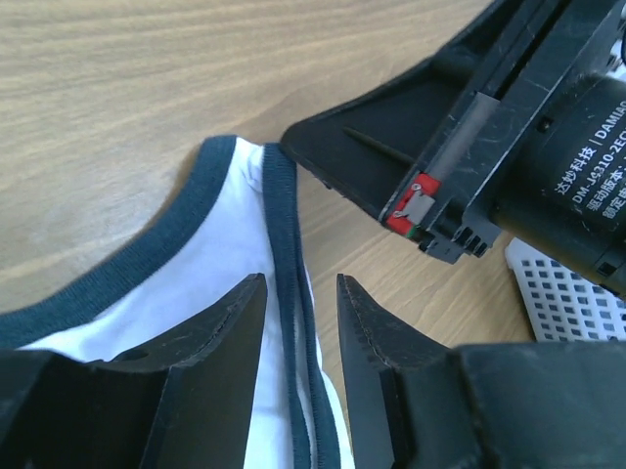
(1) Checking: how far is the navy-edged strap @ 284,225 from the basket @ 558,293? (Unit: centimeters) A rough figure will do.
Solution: Roughly 26 centimeters.
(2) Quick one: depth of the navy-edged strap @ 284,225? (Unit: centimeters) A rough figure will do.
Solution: Depth: 21 centimeters.
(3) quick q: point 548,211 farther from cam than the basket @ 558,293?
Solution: Nope.
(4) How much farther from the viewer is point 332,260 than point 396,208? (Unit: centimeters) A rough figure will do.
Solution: About 11 centimeters.
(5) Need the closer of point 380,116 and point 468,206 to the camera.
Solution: Point 468,206 is closer to the camera.
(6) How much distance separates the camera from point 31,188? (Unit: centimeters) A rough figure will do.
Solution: Looks like 15 centimeters.
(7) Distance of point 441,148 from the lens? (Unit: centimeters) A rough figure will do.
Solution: Its depth is about 12 centimeters.
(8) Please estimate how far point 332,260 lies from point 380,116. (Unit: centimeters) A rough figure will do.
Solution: Best guess: 10 centimeters.
